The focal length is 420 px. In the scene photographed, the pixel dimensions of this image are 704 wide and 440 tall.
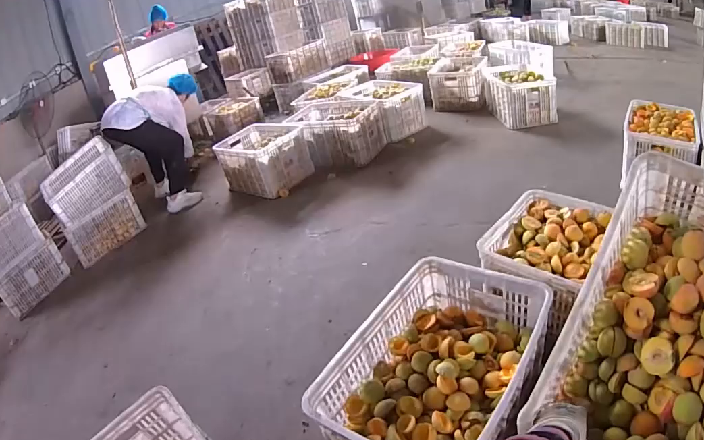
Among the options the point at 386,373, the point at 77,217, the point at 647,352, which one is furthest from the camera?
the point at 77,217

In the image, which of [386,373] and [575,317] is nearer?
[575,317]

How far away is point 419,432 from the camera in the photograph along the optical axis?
75.6 centimetres

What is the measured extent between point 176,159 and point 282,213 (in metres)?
0.873

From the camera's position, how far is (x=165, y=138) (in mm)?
2333

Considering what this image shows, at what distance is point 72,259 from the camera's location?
7.775 feet

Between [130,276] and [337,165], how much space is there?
129.5cm

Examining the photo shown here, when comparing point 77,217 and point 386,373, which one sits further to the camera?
point 77,217

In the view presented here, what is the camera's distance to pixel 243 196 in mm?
2361

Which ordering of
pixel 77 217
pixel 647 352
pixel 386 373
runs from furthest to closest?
pixel 77 217, pixel 386 373, pixel 647 352

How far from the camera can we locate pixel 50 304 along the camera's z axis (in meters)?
1.903

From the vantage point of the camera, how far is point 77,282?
207.0cm

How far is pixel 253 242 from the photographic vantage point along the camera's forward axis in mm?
1883

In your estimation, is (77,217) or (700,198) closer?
(700,198)

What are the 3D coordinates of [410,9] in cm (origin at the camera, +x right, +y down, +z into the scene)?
(68.5, -267.6, 473.3)

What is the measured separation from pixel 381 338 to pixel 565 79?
288.4cm

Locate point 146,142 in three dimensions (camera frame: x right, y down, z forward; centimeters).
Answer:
(-134.2, -51.5, 243.1)

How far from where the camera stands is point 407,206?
1.849 metres

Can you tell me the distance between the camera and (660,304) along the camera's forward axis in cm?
53.9

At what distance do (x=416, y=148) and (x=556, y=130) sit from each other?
2.820 feet

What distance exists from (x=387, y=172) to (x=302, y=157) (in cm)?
48.1

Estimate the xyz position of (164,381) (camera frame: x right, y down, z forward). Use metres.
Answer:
(-0.653, 0.536, 1.238)

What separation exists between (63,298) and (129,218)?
64.4 cm
